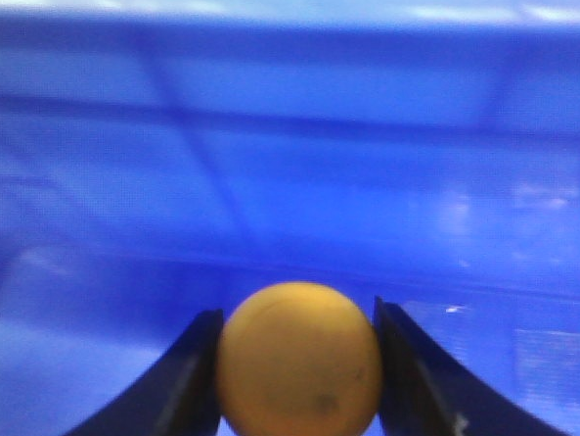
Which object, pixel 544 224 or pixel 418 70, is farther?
pixel 544 224

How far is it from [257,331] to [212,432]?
0.02 meters

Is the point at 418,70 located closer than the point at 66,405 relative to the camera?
Yes

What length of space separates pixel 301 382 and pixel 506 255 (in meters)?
0.11

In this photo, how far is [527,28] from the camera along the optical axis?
0.08 meters

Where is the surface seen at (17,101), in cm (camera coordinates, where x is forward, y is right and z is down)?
(12.5, -7.1, -3.0)

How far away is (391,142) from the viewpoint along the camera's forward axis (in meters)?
0.12

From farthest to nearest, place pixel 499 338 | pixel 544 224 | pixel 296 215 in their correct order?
pixel 499 338
pixel 296 215
pixel 544 224

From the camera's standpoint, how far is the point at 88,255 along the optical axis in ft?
0.79

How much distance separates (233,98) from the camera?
0.361 ft

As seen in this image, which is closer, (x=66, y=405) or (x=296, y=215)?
(x=296, y=215)

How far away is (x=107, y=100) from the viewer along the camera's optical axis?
11.9 cm

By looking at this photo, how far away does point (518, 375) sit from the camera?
200mm

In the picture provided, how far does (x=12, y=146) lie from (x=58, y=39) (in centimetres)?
6.3

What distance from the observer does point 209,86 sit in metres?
0.11

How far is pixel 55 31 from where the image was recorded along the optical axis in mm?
99

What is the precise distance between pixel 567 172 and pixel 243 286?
0.485 ft

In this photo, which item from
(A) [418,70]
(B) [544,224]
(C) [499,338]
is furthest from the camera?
(C) [499,338]

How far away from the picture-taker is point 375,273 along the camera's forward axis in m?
0.21

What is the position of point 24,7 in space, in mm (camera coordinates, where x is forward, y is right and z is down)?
(96, -52, -42)

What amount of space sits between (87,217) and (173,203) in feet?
0.16

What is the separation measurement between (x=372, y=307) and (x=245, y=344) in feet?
0.40

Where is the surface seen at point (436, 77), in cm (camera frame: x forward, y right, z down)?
(9.4, 2.9, -2.7)
